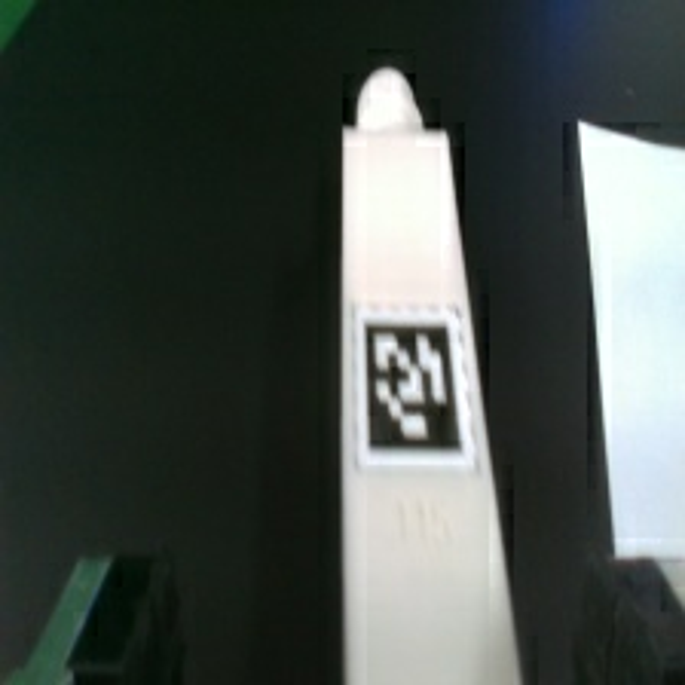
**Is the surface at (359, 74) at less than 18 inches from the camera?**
Yes

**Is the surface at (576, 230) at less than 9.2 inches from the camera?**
Yes

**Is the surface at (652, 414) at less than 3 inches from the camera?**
No

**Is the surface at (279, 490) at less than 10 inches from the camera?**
Yes

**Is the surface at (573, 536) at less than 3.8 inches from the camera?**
No

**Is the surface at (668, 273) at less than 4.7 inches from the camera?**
No

